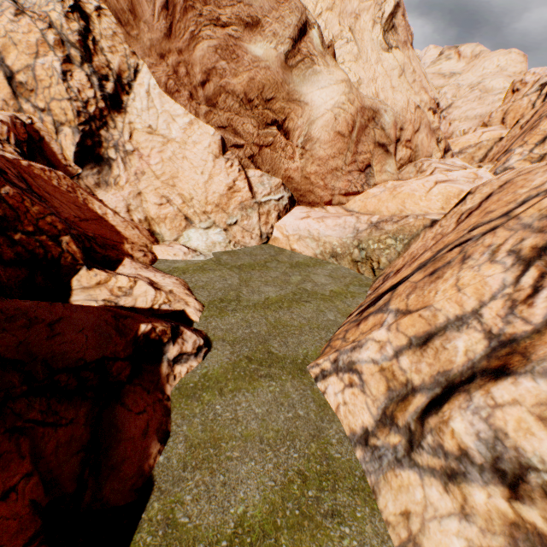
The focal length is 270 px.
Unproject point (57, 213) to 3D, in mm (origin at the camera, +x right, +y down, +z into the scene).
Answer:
(-7687, -2146, 9742)

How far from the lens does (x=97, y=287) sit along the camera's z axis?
8.80 m

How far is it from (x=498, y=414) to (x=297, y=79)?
1729 cm

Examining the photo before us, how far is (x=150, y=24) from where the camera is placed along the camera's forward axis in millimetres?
13805

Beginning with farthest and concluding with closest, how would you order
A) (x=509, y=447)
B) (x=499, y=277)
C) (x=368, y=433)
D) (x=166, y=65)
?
(x=166, y=65), (x=368, y=433), (x=499, y=277), (x=509, y=447)

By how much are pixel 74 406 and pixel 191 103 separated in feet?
50.5

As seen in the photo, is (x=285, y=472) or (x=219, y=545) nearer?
(x=219, y=545)

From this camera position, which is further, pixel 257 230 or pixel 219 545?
pixel 257 230

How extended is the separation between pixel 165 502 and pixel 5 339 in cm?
439

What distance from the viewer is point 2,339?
5387mm

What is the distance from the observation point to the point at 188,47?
45.6ft

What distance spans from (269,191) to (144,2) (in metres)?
10.8

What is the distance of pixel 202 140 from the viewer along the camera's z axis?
1520cm

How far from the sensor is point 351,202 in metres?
18.0

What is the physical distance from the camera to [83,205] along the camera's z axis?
11305mm

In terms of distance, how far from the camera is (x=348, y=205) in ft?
59.4

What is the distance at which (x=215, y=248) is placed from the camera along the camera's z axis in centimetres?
1392

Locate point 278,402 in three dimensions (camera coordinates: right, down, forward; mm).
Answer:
(111, 3029, 6441)

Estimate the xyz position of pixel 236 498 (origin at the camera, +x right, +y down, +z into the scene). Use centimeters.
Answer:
(-63, 383, 466)

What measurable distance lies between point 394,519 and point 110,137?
17.6 metres

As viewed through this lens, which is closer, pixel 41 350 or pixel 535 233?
pixel 535 233

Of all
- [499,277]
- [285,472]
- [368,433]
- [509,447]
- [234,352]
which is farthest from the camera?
[234,352]

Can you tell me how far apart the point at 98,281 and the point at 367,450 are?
8942 millimetres
